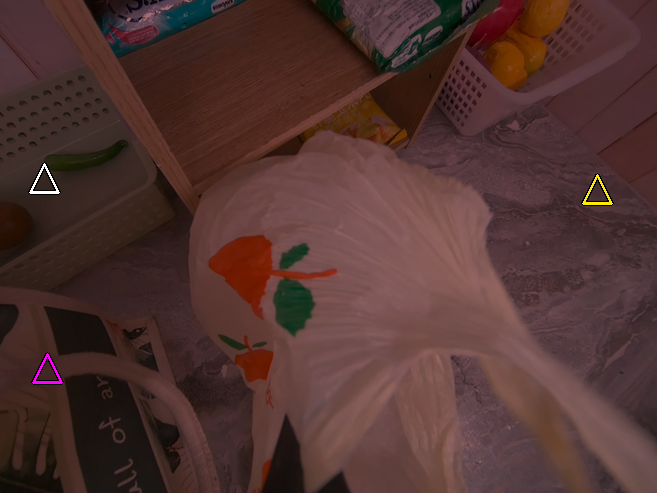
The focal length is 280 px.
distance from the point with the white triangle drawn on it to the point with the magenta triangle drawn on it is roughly 34.6 cm
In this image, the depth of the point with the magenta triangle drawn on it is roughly 14.9 cm.
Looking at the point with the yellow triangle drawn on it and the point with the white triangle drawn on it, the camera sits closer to the point with the white triangle drawn on it.
